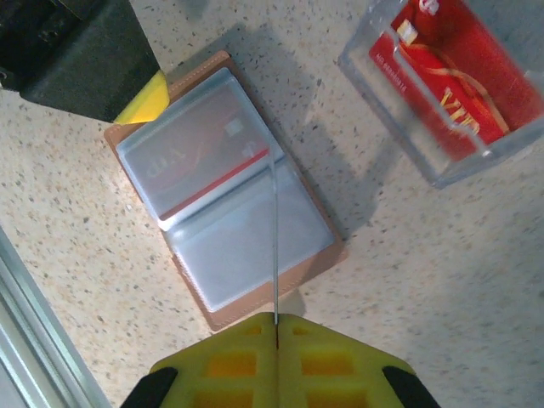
What is the true 3D distance from the thin card @ column 204, row 157 to the surface at column 285, row 153 in inches? Format: JSON
Answer:
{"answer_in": 2.1}
Checking: how far is the thin card @ column 204, row 157 from my camera right now in inches? Format: JSON
Answer:
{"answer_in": 8.4}
Report the depth value at the surface at column 392, row 133. Answer in inches. Format: JSON
Answer:
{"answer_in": 8.3}
Tell me the distance between the camera and the surface at column 434, row 247. Answer in inches. Format: JSON
Answer:
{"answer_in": 8.2}
Give me the range from the camera to the surface at column 229, row 64. Answer in inches. Format: JSON
Answer:
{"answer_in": 8.7}
How far is the surface at column 126, row 229 located from the surface at column 434, row 247 in inches? Format: JSON
Answer:
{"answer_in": 8.2}
